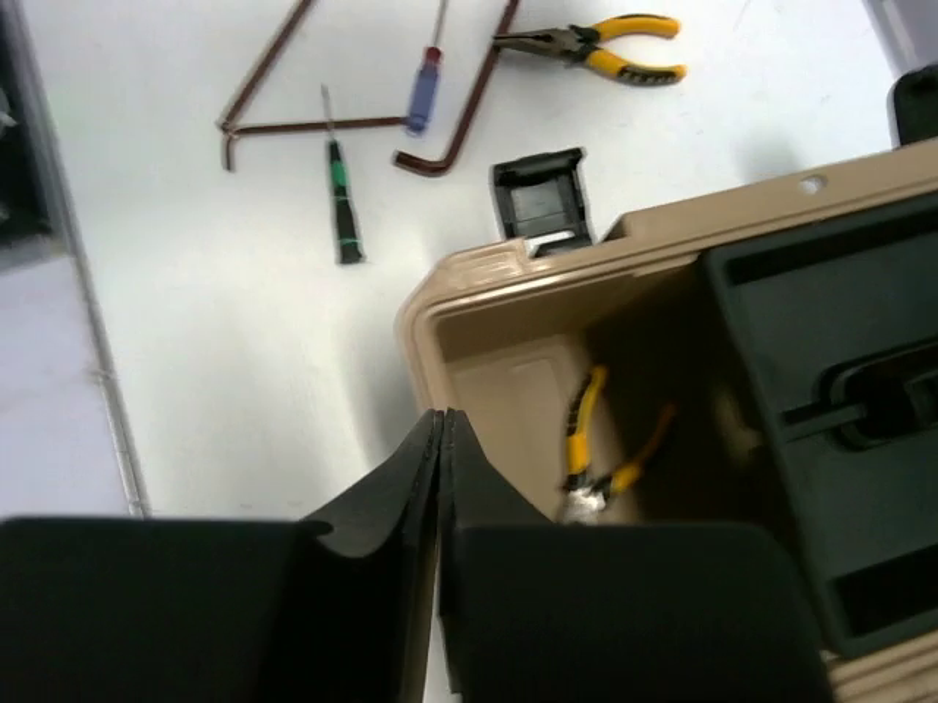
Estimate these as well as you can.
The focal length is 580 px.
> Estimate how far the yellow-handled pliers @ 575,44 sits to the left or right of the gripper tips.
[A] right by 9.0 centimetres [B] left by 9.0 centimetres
[A] right by 9.0 centimetres
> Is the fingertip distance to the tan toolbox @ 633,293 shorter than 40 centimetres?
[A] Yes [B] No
[A] Yes
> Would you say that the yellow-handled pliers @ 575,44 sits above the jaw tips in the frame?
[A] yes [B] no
[A] yes
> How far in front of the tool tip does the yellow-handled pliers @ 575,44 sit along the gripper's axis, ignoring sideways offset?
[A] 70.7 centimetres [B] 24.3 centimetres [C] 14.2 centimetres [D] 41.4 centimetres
[D] 41.4 centimetres
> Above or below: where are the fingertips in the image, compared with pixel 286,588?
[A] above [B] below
[A] above
